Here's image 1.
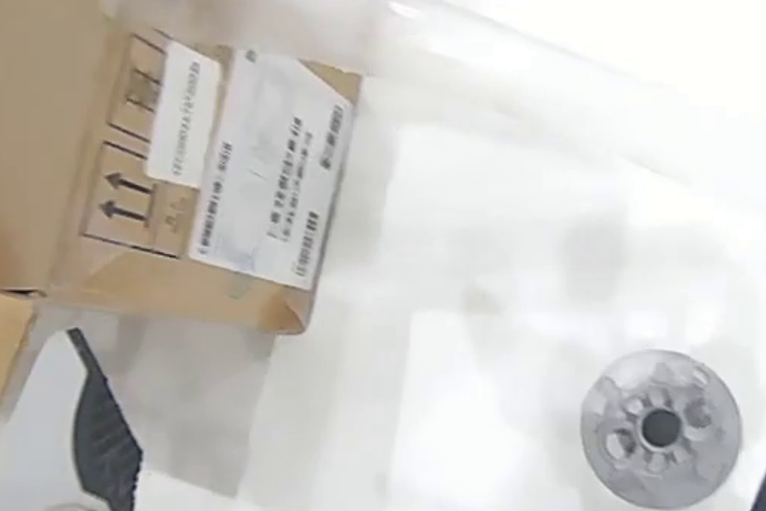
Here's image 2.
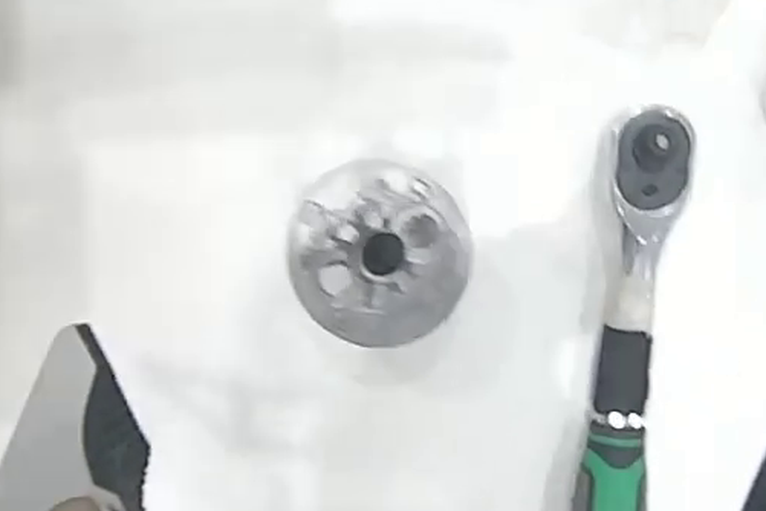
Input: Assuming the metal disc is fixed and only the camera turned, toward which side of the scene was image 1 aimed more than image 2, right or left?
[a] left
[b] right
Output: [a]
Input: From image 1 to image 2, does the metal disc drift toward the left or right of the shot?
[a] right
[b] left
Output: [b]
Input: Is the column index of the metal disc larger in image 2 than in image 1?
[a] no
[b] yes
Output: [a]
